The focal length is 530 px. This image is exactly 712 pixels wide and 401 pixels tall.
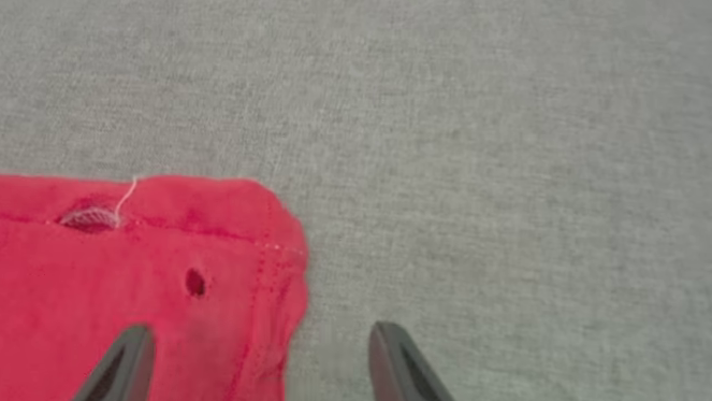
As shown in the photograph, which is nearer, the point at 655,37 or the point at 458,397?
the point at 458,397

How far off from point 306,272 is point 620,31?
0.163m

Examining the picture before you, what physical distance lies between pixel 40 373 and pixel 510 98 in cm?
18.0

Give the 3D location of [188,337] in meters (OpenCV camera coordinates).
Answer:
(-0.044, 0.036, 0.132)

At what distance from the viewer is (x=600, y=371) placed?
0.493ft

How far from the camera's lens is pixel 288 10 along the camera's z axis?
234mm

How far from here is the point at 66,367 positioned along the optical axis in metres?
0.128

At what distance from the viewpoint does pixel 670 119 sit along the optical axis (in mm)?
205

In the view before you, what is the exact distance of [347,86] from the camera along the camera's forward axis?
0.205 m

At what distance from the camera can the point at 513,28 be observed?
0.231 meters

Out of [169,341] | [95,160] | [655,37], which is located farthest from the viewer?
[655,37]

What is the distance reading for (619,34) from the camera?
0.232 m

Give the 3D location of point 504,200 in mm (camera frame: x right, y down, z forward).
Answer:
(45, 1, 179)

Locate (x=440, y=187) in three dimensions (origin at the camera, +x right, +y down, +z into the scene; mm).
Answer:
(26, -4, 180)

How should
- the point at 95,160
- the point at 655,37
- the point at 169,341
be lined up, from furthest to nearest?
1. the point at 655,37
2. the point at 95,160
3. the point at 169,341

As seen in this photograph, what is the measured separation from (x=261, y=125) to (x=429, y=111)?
0.060m

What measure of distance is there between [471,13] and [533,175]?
0.281 feet

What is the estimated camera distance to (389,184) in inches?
7.07

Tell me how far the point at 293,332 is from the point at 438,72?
0.118 metres

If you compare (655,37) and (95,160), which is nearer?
(95,160)

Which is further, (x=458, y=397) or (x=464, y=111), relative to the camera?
(x=464, y=111)

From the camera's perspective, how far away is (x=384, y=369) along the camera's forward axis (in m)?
0.097

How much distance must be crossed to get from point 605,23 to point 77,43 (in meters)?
0.217
